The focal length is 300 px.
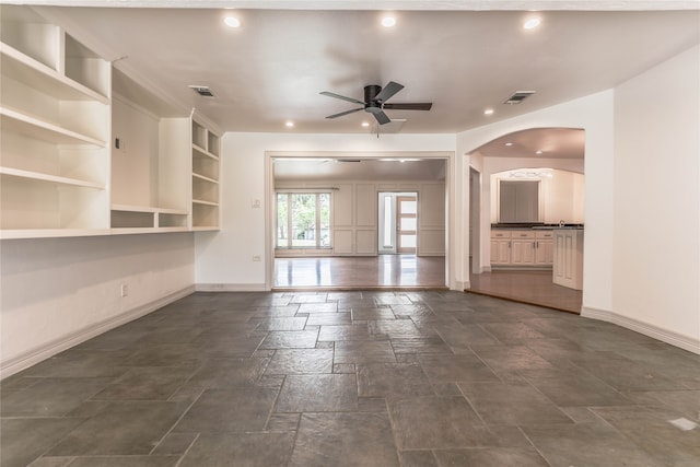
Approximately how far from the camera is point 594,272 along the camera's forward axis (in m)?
3.43

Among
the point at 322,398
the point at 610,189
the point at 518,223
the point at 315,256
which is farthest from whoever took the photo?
the point at 315,256

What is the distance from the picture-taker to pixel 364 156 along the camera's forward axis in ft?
16.1

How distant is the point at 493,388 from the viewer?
1927mm

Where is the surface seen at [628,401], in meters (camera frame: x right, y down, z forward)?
(1.64, 0.99, 1.78)

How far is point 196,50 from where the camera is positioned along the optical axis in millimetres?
2480

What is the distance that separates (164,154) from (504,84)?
4.05 m

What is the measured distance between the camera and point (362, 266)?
7.61 meters

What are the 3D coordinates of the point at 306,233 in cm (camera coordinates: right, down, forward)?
(-146, 0, 1026)

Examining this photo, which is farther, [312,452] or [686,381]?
[686,381]

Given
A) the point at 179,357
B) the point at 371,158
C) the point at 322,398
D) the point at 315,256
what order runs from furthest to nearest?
the point at 315,256 → the point at 371,158 → the point at 179,357 → the point at 322,398

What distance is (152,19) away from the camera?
2088 millimetres

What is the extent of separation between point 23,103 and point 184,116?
1.73 metres

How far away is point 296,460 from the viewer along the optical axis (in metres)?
1.34

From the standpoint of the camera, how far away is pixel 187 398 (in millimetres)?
1824

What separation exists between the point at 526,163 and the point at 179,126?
6456 mm

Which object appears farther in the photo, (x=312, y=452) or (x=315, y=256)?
(x=315, y=256)

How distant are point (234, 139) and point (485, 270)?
5614mm

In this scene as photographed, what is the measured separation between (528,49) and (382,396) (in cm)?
285

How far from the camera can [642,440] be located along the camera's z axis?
1470 millimetres

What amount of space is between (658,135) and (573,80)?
90 cm

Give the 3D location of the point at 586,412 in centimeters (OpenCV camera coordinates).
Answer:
(131, 99, 168)

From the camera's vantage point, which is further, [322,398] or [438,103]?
[438,103]
